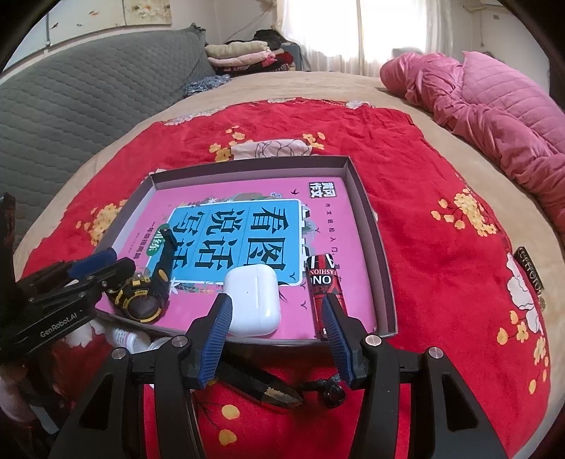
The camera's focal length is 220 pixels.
Looking from the camera, how much further away is the point at x=322, y=213 than the point at x=453, y=297? A rough figure will do.

~8 cm

Looking from the camera, how much further away is the point at x=267, y=62 than the point at x=433, y=149? A rough figure will do.

~98 cm

What distance separates the point at x=299, y=371 from the camera? A rough figure will do.

~14 cm

